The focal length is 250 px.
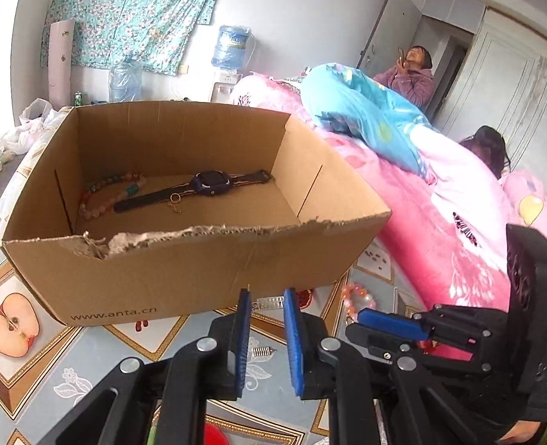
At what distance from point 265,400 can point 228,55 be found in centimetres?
206.9

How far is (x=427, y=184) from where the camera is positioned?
576mm

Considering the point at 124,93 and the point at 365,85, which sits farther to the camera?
the point at 124,93

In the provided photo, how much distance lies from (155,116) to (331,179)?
0.752 ft

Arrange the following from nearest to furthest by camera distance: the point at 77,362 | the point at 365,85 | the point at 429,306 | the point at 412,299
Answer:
the point at 77,362, the point at 412,299, the point at 429,306, the point at 365,85

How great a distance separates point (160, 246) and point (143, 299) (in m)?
0.062

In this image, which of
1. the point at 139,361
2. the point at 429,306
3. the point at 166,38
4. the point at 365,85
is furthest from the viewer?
the point at 166,38

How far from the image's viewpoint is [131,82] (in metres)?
1.423

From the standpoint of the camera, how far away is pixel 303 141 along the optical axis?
12.68 inches

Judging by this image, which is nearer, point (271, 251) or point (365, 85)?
point (271, 251)

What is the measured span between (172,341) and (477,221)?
662 mm

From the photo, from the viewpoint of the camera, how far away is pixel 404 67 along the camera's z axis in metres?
1.313

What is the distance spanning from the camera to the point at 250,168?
0.386 metres

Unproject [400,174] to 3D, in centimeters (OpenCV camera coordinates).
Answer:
(33.3, -12.9, 58.3)

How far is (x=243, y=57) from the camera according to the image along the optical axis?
1.684 metres

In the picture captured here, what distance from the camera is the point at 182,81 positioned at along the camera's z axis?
69.92 inches

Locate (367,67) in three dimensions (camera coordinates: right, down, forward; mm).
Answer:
(1005, -1661, 2137)

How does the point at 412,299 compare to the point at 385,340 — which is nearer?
the point at 385,340

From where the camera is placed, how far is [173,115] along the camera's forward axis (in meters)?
0.277

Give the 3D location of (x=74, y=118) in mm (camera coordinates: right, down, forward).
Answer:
(-226, -125, 199)

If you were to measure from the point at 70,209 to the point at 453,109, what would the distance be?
3.076m

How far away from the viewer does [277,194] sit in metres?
0.376

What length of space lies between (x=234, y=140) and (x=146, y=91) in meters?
1.940
